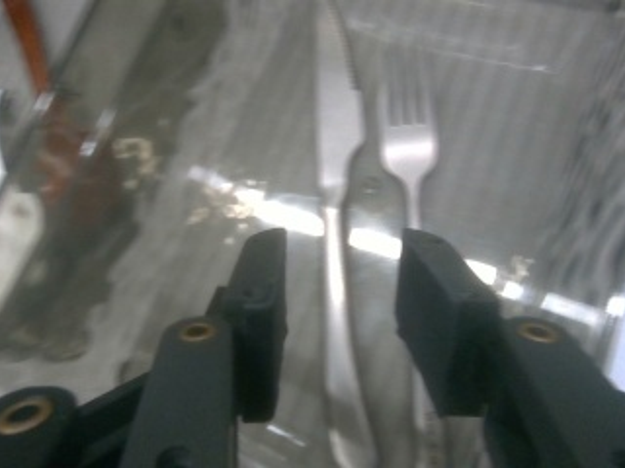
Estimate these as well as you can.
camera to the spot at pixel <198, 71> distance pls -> That's 224 millimeters.
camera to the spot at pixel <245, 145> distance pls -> That's 209 millimeters.
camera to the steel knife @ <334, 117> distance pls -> That's 201 millimeters.
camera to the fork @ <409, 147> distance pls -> That's 195 millimeters.
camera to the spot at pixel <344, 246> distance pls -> That's 188 millimeters.
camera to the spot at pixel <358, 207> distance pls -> That's 193 millimeters.
